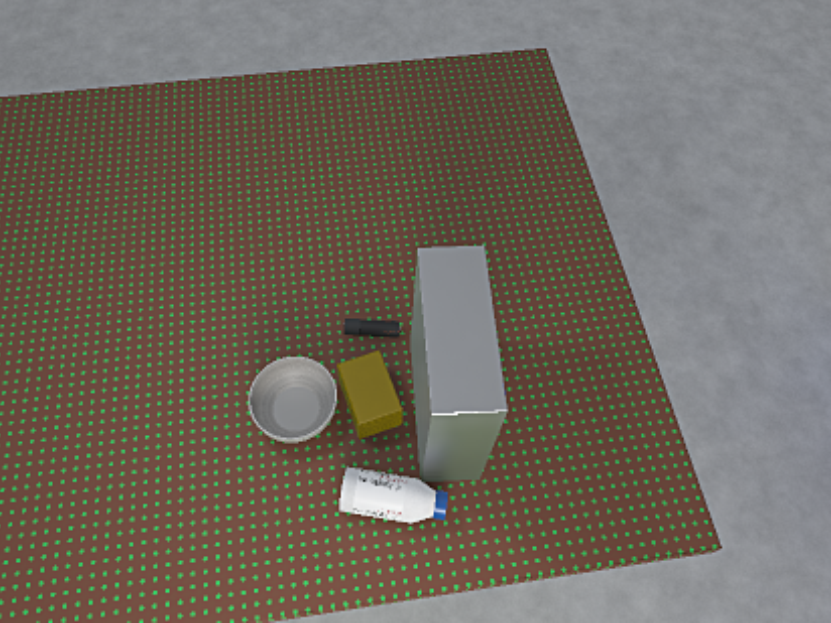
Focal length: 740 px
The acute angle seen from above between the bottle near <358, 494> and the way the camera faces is 86°.
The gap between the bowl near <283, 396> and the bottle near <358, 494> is 5.1 cm.
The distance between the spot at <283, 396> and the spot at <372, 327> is 13.8 cm.
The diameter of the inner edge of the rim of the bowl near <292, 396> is 9.8 cm.
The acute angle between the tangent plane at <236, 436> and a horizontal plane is 0°.
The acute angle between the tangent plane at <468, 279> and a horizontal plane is 0°.
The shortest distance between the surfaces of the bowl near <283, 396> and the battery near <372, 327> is 6.5 cm.
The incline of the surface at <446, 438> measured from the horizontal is 90°.
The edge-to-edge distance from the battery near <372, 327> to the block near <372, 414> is 3.9 cm.
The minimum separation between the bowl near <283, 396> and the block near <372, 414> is 0.9 cm.
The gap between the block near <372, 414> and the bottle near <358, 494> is 4.1 cm.
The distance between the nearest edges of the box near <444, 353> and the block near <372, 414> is 1.7 cm.
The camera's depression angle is 62°.
